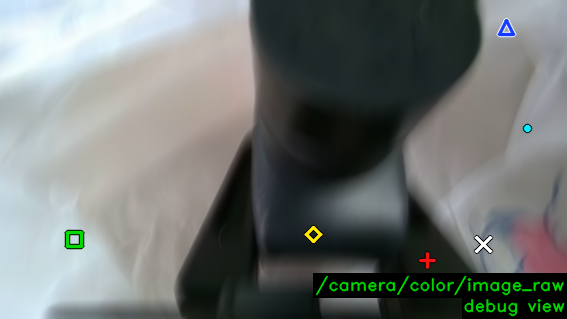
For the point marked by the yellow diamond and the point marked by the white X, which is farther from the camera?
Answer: the point marked by the white X
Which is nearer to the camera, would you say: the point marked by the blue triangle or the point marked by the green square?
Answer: the point marked by the green square
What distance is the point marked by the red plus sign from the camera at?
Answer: approx. 7.5 centimetres
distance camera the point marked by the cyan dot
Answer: approx. 17.0 centimetres
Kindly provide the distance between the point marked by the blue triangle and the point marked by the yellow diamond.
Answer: approx. 20.8 centimetres
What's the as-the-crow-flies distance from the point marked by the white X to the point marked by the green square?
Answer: approx. 22.1 centimetres
